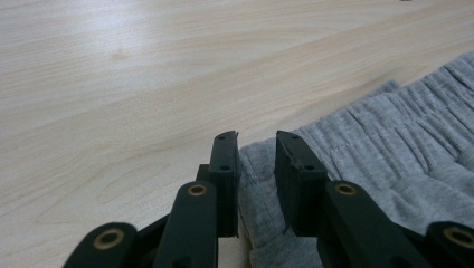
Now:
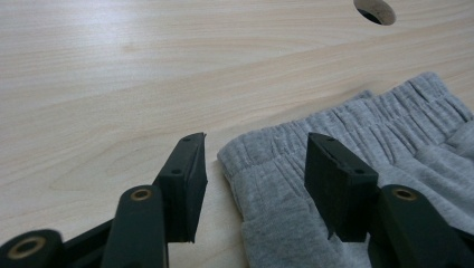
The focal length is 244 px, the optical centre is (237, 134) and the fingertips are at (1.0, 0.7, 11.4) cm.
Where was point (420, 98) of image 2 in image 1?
[461, 87]
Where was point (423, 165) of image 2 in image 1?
[469, 172]
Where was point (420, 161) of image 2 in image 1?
[466, 166]
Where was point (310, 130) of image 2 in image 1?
[321, 136]
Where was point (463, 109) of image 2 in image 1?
out of view
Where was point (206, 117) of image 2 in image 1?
[206, 127]
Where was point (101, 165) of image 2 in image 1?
[91, 192]
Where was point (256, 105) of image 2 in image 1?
[262, 108]
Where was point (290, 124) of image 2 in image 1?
[297, 131]
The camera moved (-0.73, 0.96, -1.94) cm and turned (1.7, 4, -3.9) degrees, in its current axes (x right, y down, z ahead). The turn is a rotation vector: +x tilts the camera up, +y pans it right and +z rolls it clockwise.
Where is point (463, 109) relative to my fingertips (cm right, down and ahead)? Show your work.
In image 1: out of view, so can't triangulate
Depth: about 19.0 cm
Right of the camera: about 17.8 cm
Down from the camera: about -1.9 cm
From the fingertips = (right, down, depth) - fingertips = (17.8, -1.9, 19.0) - (1.0, 0.7, 11.4) = (16.8, -2.6, 7.6) cm
Between the fingers? no
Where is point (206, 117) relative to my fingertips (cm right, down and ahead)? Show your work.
In image 1: (206, 127)
Lens distortion: small
With the camera's turn undone = (206, 127) rotated by (-1.7, -4, 3.9) degrees = (189, 132)
Parallax in x = 189 - 206 = -17 px
Pixels from centre = 189 - 237 = -48 px
Depth = (focal length * move right - pixels from centre * move ahead) / parallax = (244 * (-0.73) - (-48) * (-1.94)) / (-17) = (-178.12 - 93.12) / (-17) = -271.24 / (-17) = 16.0 cm
Right of the camera = (x - centre x) * depth / focal length = (206 - 237) * 16.0 / 244 = -2.0 cm
Down from the camera = (y - centre y) * depth / focal length = (117 - 134) * 16.0 / 244 = -1.1 cm
From the fingertips = (right, down, depth) - fingertips = (-2.0, -1.1, 16.0) - (1.0, 0.7, 11.4) = (-3.0, -1.8, 4.6) cm
Between the fingers? no
